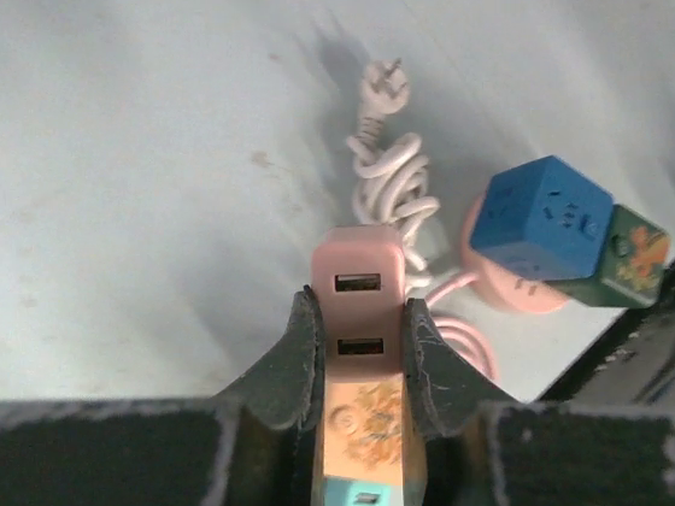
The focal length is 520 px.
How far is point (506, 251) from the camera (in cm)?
32.9
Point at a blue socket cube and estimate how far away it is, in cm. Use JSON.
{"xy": [547, 209], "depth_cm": 31.0}
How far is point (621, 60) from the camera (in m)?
0.469
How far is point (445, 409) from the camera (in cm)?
7.3
